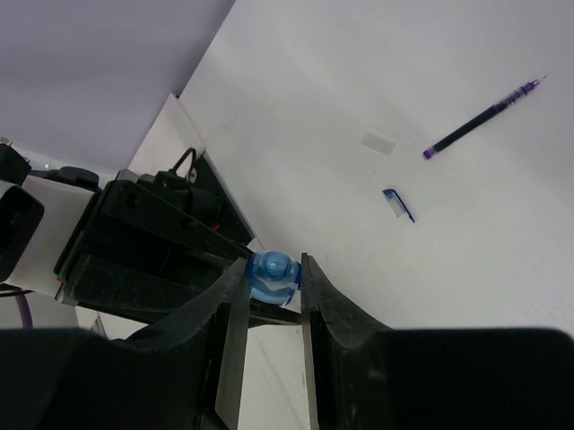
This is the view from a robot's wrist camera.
In terms of depth, which comes first from the camera: pixel x=180, y=237 or pixel x=553, y=108?

pixel x=180, y=237

Pixel x=512, y=180 and pixel x=273, y=98: distance?

33.8 centimeters

Estimate, in the real 3D scene, the distance from pixel x=180, y=237 to pixel x=411, y=112.

30.1 centimeters

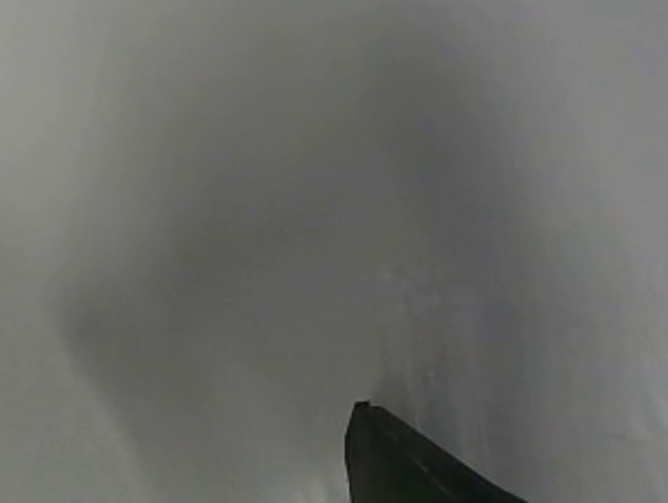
In terms of depth, which comes first from the camera: pixel x=643, y=251 or pixel x=76, y=490?

pixel x=643, y=251

Pixel x=331, y=168 and pixel x=38, y=157: distance?

5.5 centimeters

Estimate, in the real 3D scene, the distance from pixel x=76, y=490 to pixel x=152, y=119.

7.0 centimeters

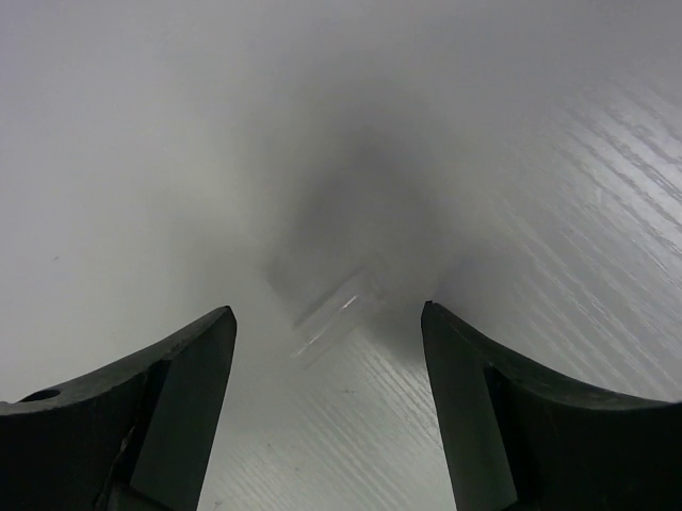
In terms of depth, which comes first from the camera: pixel x=27, y=366 or pixel x=313, y=69?

pixel x=313, y=69

Pixel x=313, y=69 and pixel x=65, y=183: distance?

13.8 centimeters

Estimate, in the real 3D scene, the distance from pixel x=268, y=270 to pixel x=652, y=267.

12.9 centimeters

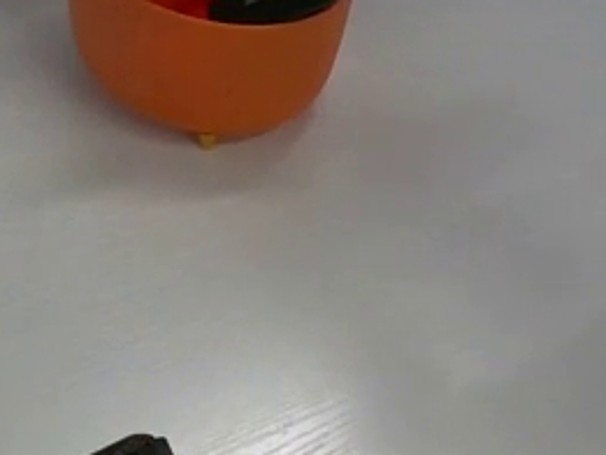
In terms of depth, which comes first from the camera: pixel x=154, y=172 or pixel x=560, y=35?

pixel x=154, y=172

Pixel x=214, y=407 and pixel x=29, y=66: distance?

22.7 centimeters

Estimate, in the real 3D scene, the distance from pixel x=560, y=35 to pixel x=361, y=165.

21.7 centimeters

